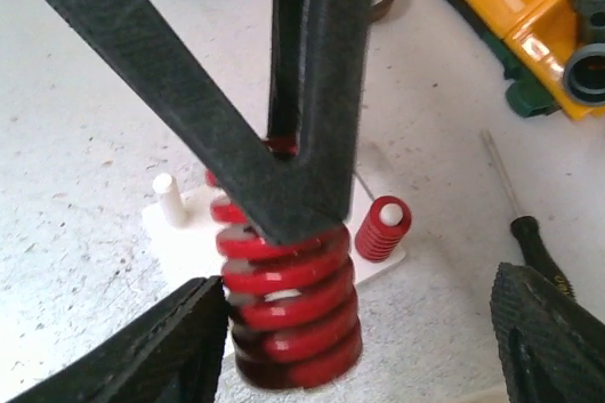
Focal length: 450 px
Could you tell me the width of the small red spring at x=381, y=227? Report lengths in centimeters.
roughly 2.7cm
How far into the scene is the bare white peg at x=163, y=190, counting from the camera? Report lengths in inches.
roughly 10.5in
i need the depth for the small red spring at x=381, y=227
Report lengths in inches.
roughly 11.4in
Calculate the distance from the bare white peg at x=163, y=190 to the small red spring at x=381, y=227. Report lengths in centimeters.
roughly 13.8cm
